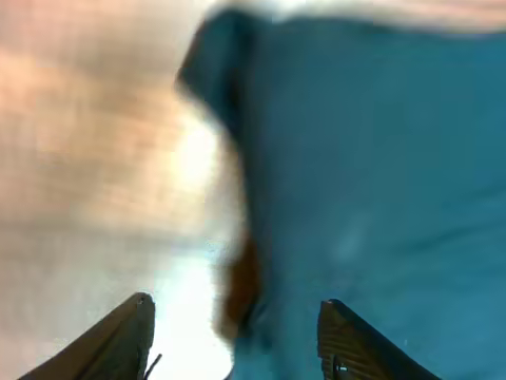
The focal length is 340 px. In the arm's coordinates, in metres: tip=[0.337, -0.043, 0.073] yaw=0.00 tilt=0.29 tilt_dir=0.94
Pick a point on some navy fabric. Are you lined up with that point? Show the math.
Navy fabric: pixel (396, 125)
Spot straight below the gripper: (209, 220)
Offset right in the picture ≈ 0.098 m
Offset up in the picture ≈ 0.048 m
Picture right, in the arm's axes = (cos(yaw), sin(yaw)) = (cos(0.00), sin(0.00)) = (1.000, 0.000)
Picture up, in the arm's axes = (-sin(yaw), cos(yaw)) = (0.000, 1.000)
Move = offset right × picture right + offset up × picture up = 0.098 × (1.000, 0.000) + 0.048 × (0.000, 1.000) = (0.098, 0.048) m
Target = tip + move = (0.337, -0.043) + (0.098, 0.048) = (0.435, 0.005) m
Length of the move = √(0.098² + 0.048²) = 0.109 m
Lined up (within 0.02 m)? 0.109 ≥ 0.02, so no
